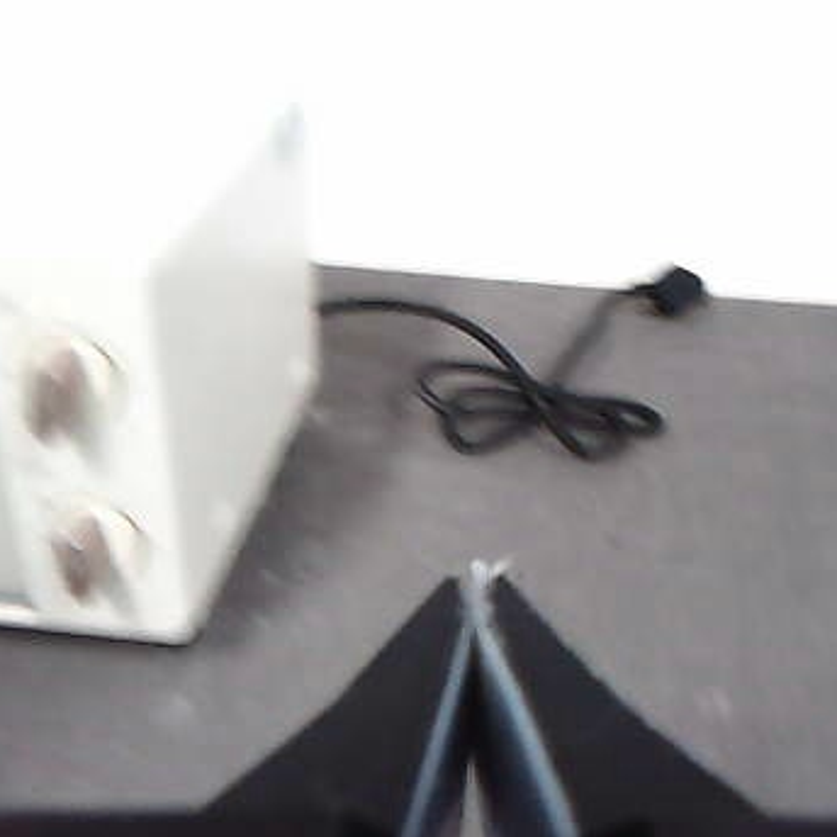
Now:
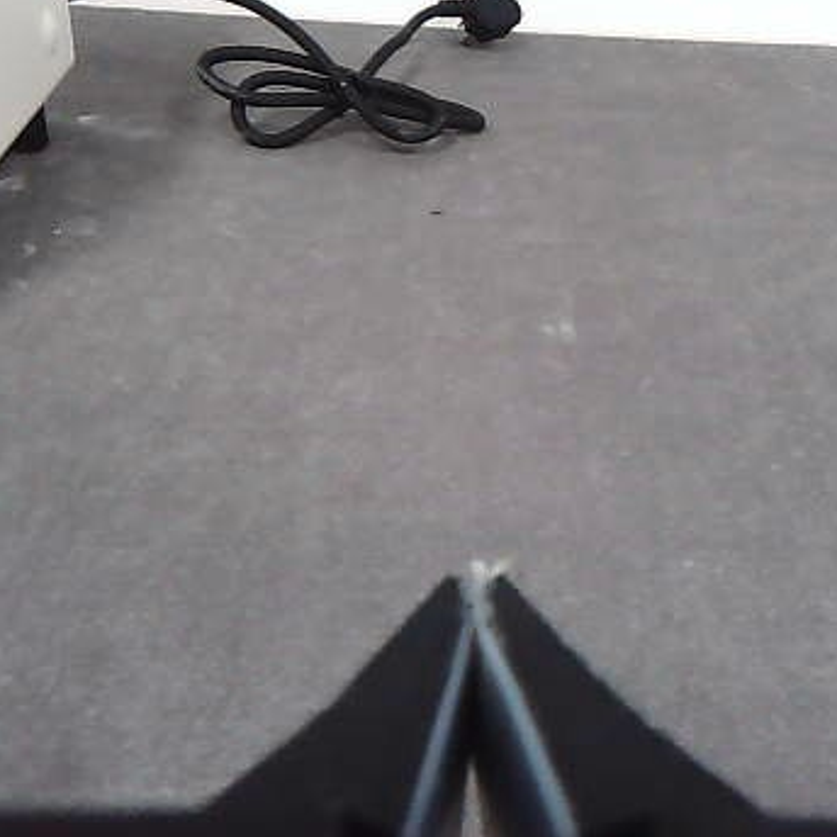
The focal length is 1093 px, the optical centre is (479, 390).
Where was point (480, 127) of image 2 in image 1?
[657, 430]
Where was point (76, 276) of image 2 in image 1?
[306, 616]
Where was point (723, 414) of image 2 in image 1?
out of view
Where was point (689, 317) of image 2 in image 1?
out of view
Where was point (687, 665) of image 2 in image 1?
out of view
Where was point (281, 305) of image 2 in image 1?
hidden
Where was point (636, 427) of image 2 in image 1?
out of view
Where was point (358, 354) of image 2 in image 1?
hidden
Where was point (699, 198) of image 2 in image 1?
out of view
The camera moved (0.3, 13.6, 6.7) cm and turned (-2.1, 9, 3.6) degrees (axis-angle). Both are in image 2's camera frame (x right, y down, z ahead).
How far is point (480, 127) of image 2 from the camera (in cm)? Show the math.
In image 1: (657, 430)
Lens distortion: small
With the camera's turn undone = (657, 430) rotated by (2.1, -9, -3.6) degrees = (485, 384)
Shift in y = 384 − 127 = 257 px
Pixels from centre = 384 − 390 = -6 px
Depth = (focal length × move down − pixels from centre × move ahead) ÷ shift = (1093 × 13.6 − (-6) × 6.7) ÷ 257 = (14864.8 − (-40.2)) ÷ 257 = 14905 ÷ 257 = 58.0 cm
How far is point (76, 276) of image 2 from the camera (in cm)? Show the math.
In image 1: (306, 616)
Lens distortion: small
With the camera's turn undone = (306, 616) rotated by (2.1, -9, -3.6) degrees = (140, 598)
Shift in y = 598 − 276 = 322 px
Pixels from centre = 598 − 390 = 208 px
Depth = (focal length × move down − pixels from centre × move ahead) ÷ shift = (1093 × 13.6 − 208 × 6.7) ÷ 322 = (14864.8 − 1393.6) ÷ 322 = 13471.2 ÷ 322 = 41.8 cm
